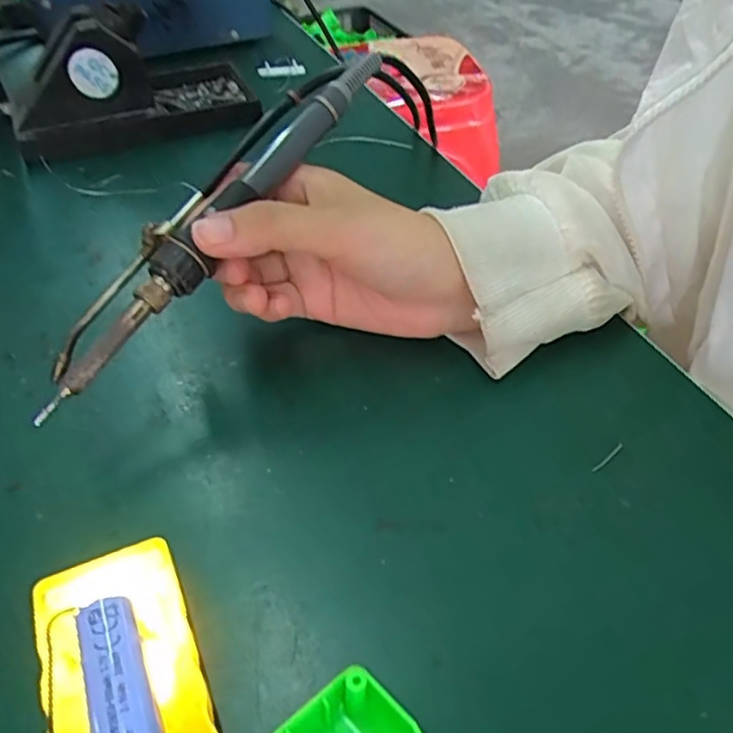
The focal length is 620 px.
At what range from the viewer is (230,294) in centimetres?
26.4

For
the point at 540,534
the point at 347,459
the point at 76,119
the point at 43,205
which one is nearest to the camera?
the point at 540,534

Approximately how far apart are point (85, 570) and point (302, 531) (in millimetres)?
73

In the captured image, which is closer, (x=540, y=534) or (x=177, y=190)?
(x=540, y=534)

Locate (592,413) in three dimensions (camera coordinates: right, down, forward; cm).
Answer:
(9.8, 2.1, 26.7)

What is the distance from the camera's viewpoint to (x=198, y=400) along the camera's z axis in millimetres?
274

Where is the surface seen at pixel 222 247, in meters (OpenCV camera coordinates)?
(-0.055, -0.045, 0.242)

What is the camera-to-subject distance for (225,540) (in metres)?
0.227

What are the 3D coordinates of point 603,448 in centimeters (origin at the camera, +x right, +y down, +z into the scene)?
(9.8, 3.4, 25.3)

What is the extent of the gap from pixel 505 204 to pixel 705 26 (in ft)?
0.320

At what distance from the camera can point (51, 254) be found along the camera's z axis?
0.346 metres

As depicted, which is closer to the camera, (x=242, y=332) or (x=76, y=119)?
(x=242, y=332)

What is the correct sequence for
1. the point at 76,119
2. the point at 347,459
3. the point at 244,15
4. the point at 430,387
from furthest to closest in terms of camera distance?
the point at 244,15, the point at 76,119, the point at 430,387, the point at 347,459

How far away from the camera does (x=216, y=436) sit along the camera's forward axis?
0.862 ft

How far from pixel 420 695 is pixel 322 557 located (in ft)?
0.187

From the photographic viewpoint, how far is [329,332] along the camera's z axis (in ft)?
0.998

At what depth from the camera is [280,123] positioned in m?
0.287

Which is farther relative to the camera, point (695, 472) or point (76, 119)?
point (76, 119)

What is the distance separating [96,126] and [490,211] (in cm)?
28.5

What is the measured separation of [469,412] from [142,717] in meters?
0.169

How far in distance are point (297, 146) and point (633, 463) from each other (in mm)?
195

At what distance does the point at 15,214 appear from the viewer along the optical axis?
37.3 cm

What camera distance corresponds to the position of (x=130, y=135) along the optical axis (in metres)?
0.430
